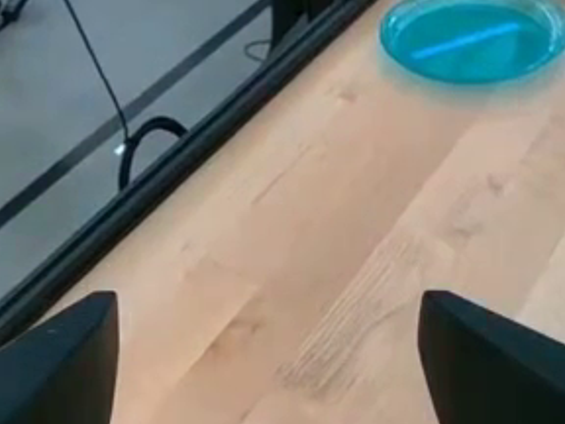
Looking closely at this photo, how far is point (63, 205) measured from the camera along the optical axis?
1.917 meters

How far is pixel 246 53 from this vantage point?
7.715 ft

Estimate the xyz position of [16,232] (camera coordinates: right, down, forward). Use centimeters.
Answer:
(-81.4, 6.3, 185.8)

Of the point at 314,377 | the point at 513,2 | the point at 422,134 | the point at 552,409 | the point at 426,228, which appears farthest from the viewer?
the point at 513,2

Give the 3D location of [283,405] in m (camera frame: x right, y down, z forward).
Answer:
(-0.001, 0.107, 0.353)

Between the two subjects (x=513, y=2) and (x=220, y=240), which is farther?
(x=513, y=2)

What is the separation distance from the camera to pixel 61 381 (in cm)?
7.4

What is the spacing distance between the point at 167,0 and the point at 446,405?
111.66 inches

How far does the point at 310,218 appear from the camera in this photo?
0.450 m

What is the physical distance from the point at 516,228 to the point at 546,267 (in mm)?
35

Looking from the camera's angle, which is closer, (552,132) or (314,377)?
(314,377)

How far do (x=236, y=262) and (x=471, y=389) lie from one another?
1.124 ft

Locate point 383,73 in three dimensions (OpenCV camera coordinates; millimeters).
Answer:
(84, -118, 560)

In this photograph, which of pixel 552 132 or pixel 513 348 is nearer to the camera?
pixel 513 348

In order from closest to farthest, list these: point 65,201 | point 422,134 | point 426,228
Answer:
point 426,228
point 422,134
point 65,201

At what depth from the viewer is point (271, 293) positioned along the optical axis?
1.338ft

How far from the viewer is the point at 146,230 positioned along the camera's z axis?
45.9 centimetres

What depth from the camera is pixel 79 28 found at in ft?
8.454

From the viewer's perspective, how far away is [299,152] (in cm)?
50.1

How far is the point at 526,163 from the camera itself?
0.465 m

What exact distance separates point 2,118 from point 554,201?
2.252 metres

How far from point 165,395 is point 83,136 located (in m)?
1.927

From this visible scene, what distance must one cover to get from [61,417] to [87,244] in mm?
376
